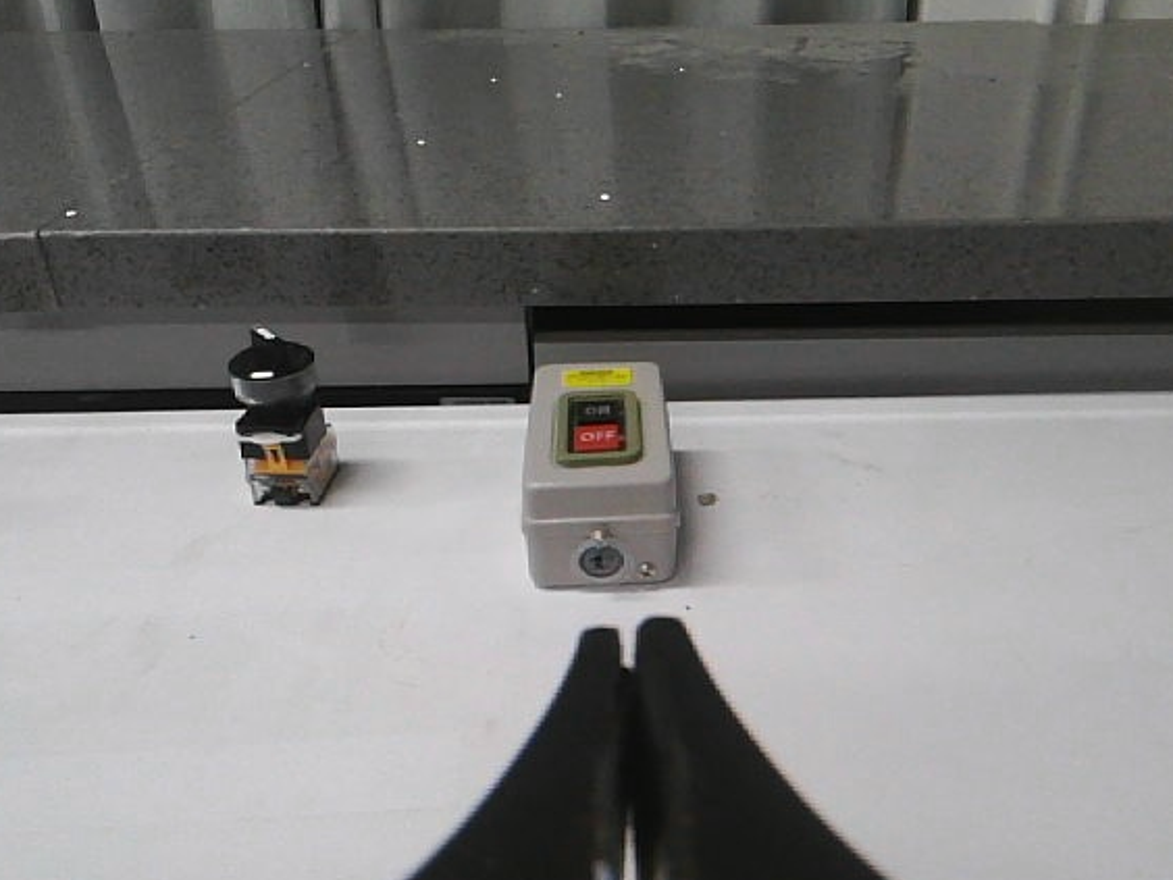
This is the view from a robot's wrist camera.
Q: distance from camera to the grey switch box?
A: About 37.5 cm.
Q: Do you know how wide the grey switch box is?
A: I'd say 5.7 cm.
